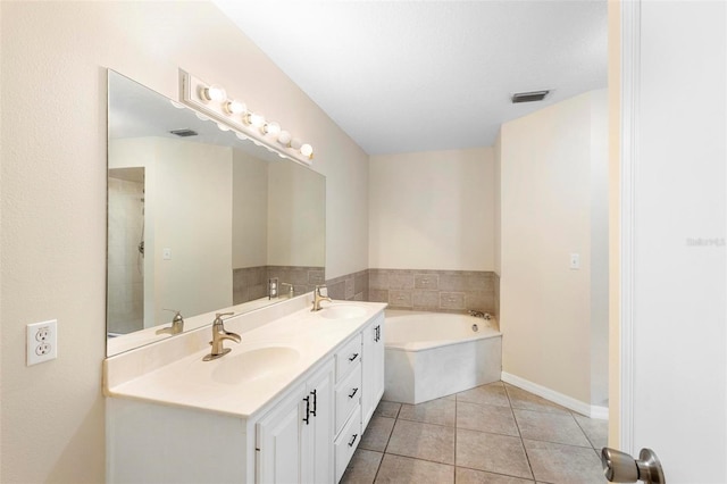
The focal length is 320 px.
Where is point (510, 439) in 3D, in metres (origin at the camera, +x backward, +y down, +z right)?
(-2.16, 1.35, 1.01)

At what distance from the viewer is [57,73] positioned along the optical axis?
0.93 metres

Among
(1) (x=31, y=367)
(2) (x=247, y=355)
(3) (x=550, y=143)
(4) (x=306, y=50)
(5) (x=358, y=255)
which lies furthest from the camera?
(5) (x=358, y=255)

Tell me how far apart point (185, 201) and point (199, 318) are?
0.54 m

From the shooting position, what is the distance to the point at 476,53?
1.92m

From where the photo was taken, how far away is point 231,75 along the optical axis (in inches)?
64.5

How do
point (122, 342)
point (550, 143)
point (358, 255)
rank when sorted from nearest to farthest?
point (122, 342), point (550, 143), point (358, 255)

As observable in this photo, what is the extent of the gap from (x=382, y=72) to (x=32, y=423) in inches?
90.9

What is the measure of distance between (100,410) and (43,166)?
795 mm

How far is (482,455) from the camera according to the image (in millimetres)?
1994

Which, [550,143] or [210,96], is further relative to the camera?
[550,143]

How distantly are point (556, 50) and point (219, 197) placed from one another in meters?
2.12

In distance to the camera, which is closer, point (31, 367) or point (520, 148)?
point (31, 367)

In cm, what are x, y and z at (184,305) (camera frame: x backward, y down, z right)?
(-141, 28, -80)

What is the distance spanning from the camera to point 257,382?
1104 millimetres

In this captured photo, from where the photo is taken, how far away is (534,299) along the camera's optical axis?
111 inches

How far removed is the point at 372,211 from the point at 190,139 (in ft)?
9.12

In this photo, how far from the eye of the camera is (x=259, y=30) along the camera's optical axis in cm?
170

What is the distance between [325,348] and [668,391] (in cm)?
120

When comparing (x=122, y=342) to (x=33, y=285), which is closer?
(x=33, y=285)

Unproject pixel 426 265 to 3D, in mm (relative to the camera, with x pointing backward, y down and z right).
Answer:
(-3906, 288, 781)

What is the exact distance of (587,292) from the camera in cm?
245

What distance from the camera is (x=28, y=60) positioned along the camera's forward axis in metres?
0.87
